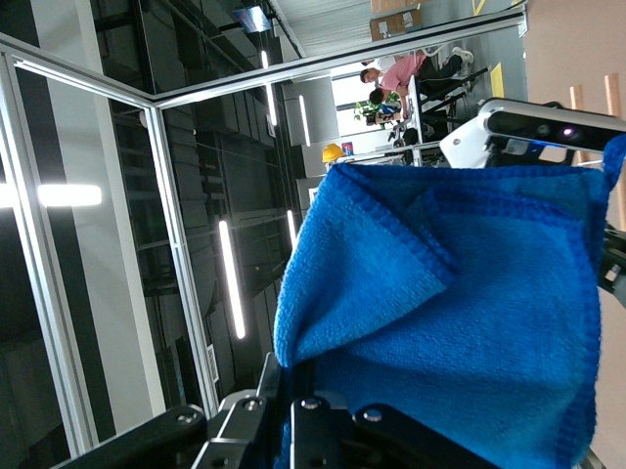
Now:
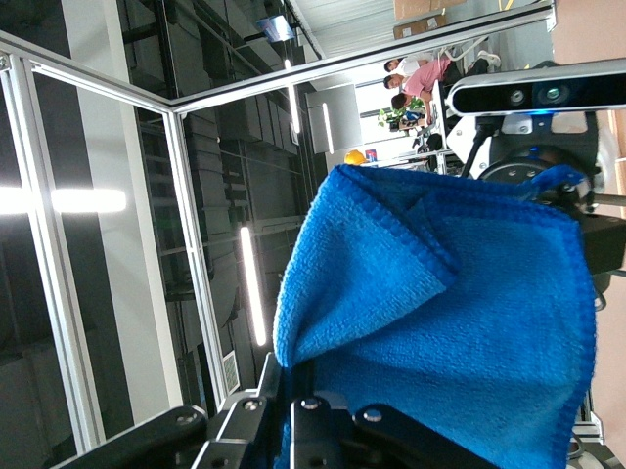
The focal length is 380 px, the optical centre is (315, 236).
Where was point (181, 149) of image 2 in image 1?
[163, 144]
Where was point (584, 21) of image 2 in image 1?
[551, 30]
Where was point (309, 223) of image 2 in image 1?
moved
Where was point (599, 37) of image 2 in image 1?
[564, 46]
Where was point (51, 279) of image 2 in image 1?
[39, 277]
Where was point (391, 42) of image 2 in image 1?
[370, 41]
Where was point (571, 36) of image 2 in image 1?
[540, 42]
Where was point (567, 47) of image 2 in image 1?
[538, 52]
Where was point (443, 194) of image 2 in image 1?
moved
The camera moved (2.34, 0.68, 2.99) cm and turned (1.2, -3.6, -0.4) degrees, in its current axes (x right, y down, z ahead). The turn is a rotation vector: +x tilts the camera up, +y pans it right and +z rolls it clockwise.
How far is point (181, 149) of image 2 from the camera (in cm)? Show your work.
Same point in image 1: (163, 144)
Lens distortion: small
With the camera's turn undone = (163, 144) rotated by (-1.2, 3.6, 0.4) degrees = (191, 153)
Shift in x = 191 - 181 = 10 px
Pixels from centre = 191 - 315 = -124 px
Depth = (focal length * move right - pixels from centre * move ahead) / shift = (380 * 2.34 - (-124) * 2.99) / 10 = (889.2 - (-370.76)) / 10 = 1259.96 / 10 = 126.0 cm
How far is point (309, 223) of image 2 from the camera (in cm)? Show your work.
Same point in image 1: it moved, so can't triangulate
Depth ≈ 13.8 cm
